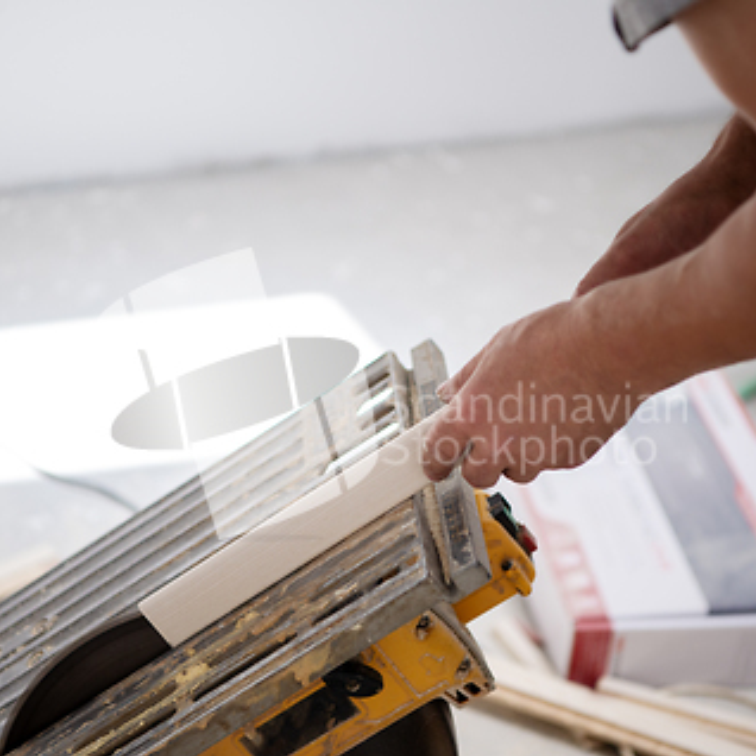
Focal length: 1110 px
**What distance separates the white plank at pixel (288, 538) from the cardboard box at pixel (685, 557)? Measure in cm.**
57.5 centimetres.

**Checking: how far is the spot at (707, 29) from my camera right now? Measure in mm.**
562 millimetres.

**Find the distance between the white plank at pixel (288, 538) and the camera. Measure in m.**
0.810 metres.

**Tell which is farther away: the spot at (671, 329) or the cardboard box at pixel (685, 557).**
The cardboard box at pixel (685, 557).

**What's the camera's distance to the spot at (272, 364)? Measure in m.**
1.191 metres.

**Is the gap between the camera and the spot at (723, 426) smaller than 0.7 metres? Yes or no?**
No.

